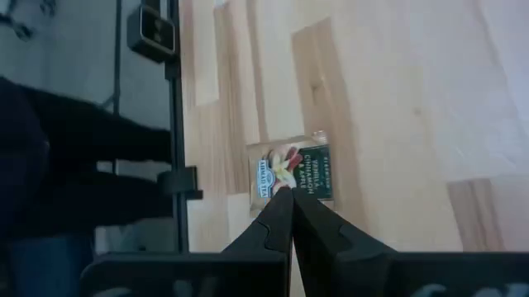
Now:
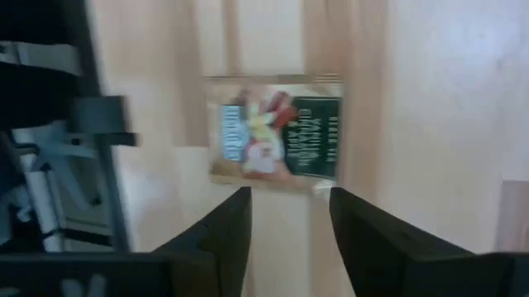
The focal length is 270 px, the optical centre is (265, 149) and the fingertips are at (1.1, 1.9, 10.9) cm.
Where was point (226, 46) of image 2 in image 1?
[259, 126]
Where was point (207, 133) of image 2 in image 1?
[249, 182]
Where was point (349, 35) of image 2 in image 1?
[327, 109]
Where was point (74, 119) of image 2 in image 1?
[162, 185]
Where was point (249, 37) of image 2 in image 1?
[272, 119]
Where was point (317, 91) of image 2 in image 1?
[314, 143]
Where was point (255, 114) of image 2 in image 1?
[278, 163]
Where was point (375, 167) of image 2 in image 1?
[358, 188]
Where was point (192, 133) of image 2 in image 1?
[238, 184]
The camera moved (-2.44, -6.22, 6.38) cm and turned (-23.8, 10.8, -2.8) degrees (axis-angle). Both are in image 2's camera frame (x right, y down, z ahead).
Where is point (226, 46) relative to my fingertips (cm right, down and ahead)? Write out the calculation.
Same point in image 1: (259, 126)
Lens distortion: small
Corrected for the turn = (259, 126) rotated by (23.8, -10.8, 2.8) degrees = (206, -3)
Parallax in y = -3 - 46 = -49 px
Pixels from centre = -3 - 149 = -152 px
Depth = (focal length * move down - pixels from centre * move ahead) / parallax = (270 * (-6.22) - (-152) * 6.38) / (-49) = (-1679.4 - (-969.76)) / (-49) = -709.64 / (-49) = 14.5 cm
Right of the camera = (x - centre x) * depth / focal length = (226 - 265) * 14.5 / 270 = -2.1 cm
Down from the camera = (y - centre y) * depth / focal length = (46 - 149) * 14.5 / 270 = -5.5 cm
Offset = (right, down, depth) - fingertips = (-2.1, -5.5, 14.5) - (1.1, 1.9, 10.9) = (-3.2, -7.4, 3.6) cm
Between the fingers? no
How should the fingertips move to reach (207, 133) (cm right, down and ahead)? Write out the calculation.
Same point in image 1: (249, 182)
Lens distortion: small
Corrected for the turn = (249, 182) rotated by (23.8, -10.8, 2.8) degrees = (196, 64)
Parallax in y = 64 - 133 = -69 px
Pixels from centre = 64 - 149 = -85 px
Depth = (focal length * move down - pixels from centre * move ahead) / parallax = (270 * (-6.22) - (-85) * 6.38) / (-69) = (-1679.4 - (-542.3)) / (-69) = -1137.1 / (-69) = 16.5 cm
Right of the camera = (x - centre x) * depth / focal length = (207 - 265) * 16.5 / 270 = -3.5 cm
Down from the camera = (y - centre y) * depth / focal length = (133 - 149) * 16.5 / 270 = -1.0 cm
Offset = (right, down, depth) - fingertips = (-3.5, -1.0, 16.5) - (1.1, 1.9, 10.9) = (-4.6, -2.9, 5.6) cm
Between the fingers? no
